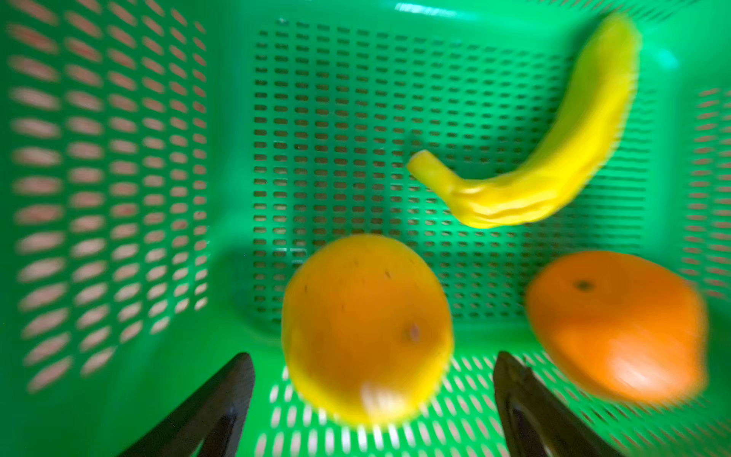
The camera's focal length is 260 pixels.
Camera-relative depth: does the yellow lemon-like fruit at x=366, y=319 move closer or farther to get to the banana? Farther.
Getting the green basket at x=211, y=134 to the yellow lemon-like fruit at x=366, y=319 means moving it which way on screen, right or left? Right.
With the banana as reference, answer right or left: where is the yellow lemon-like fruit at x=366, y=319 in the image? Left.
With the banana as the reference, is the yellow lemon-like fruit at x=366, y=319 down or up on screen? Down.
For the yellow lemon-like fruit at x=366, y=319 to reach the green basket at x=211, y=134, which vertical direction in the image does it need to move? Up.
